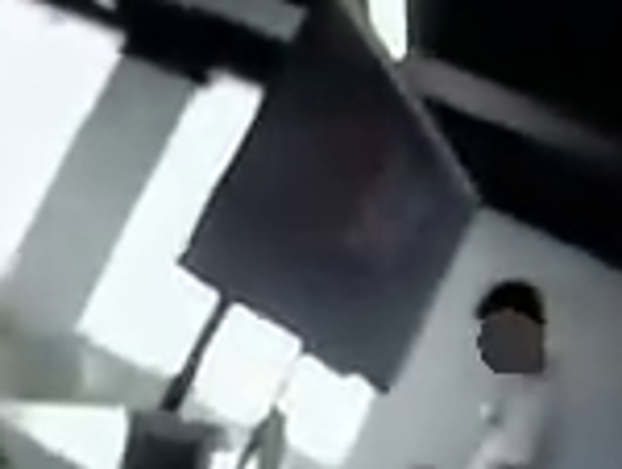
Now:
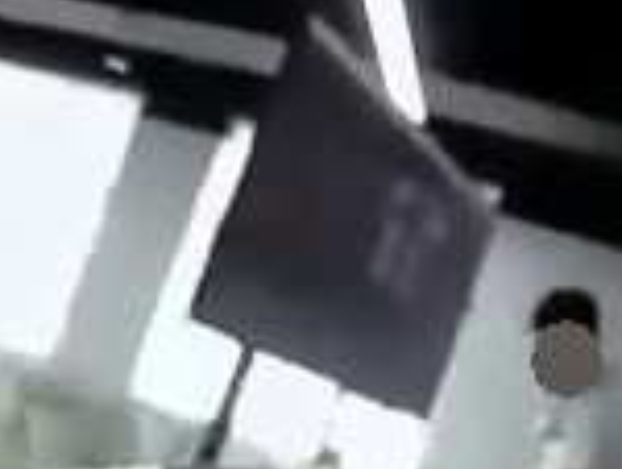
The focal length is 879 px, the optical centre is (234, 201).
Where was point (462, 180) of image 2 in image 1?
[456, 168]
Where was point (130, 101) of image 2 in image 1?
[112, 38]
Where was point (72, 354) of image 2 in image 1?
[22, 282]
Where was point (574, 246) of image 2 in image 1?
[535, 240]
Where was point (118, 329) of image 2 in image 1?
[72, 263]
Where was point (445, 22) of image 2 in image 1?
[439, 4]
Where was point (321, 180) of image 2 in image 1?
[318, 149]
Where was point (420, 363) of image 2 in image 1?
[388, 339]
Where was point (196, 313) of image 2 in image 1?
[185, 265]
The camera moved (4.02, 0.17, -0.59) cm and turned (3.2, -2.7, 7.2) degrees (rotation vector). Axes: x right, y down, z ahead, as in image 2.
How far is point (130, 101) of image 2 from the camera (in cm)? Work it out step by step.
Same point in image 1: (112, 38)
Lens distortion: small
With the camera's turn undone = (112, 38) rotated by (-3.2, 2.7, -7.2) degrees = (139, 103)
Parallax in x = 139 − 130 = 9 px, too small to triangulate
Depth ≈ 520.2 cm
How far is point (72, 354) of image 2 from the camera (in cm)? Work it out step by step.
Same point in image 1: (22, 282)
Lens distortion: small
With the camera's turn undone = (22, 282) rotated by (-3.2, 2.7, -7.2) degrees = (79, 354)
Parallax in x = 79 − 72 = 7 px, too small to triangulate
Depth ≈ 475.9 cm
